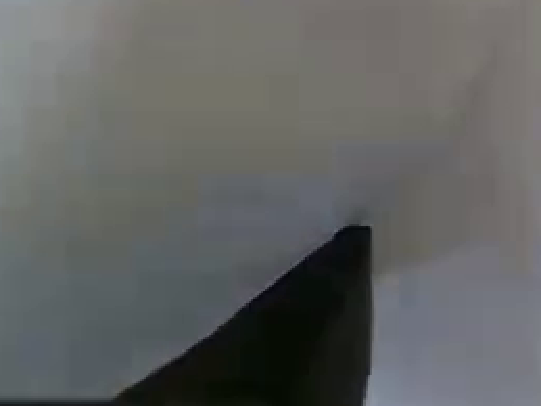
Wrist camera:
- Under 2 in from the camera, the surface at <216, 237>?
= No
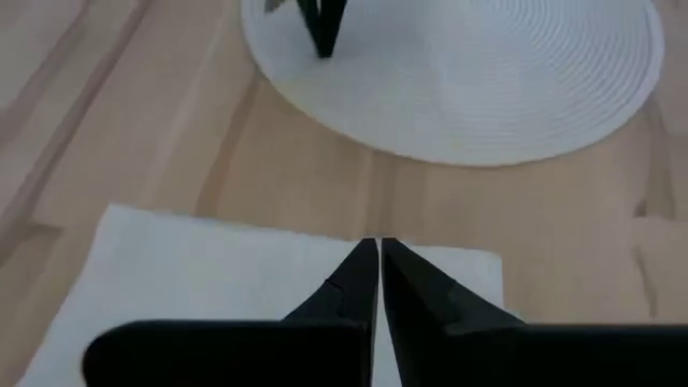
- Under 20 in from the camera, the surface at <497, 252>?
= Yes
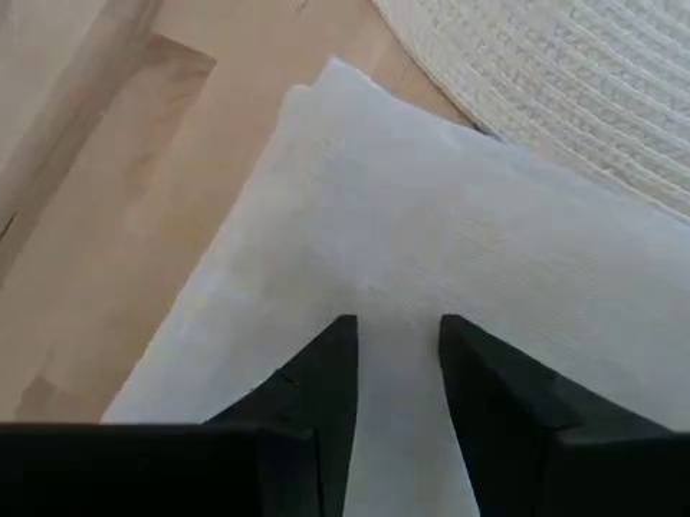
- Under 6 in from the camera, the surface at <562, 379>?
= Yes
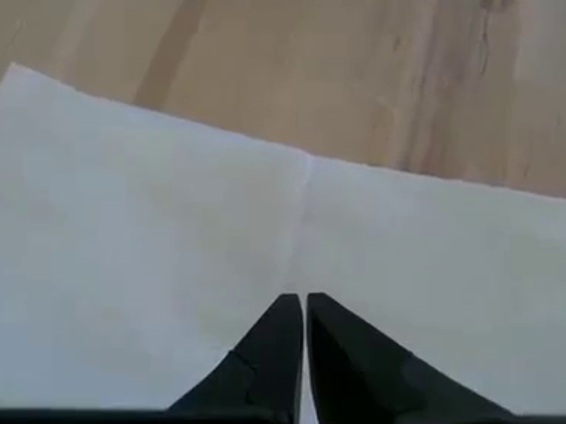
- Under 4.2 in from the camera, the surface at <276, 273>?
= No
